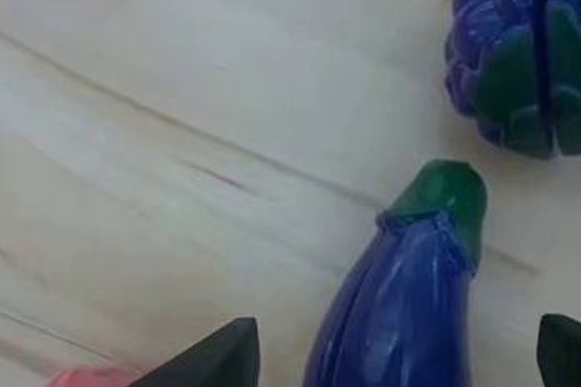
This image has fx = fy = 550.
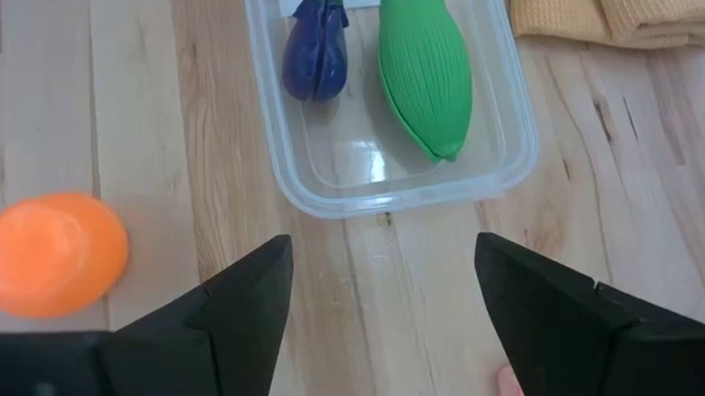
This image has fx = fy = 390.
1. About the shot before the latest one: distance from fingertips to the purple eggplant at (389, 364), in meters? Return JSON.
{"result_m": 0.008}
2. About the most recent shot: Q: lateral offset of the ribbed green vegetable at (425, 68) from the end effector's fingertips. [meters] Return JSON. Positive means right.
{"right_m": 0.027}
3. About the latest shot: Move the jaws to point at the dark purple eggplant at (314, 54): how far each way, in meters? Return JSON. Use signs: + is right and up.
{"right_m": -0.027, "up_m": 0.047}
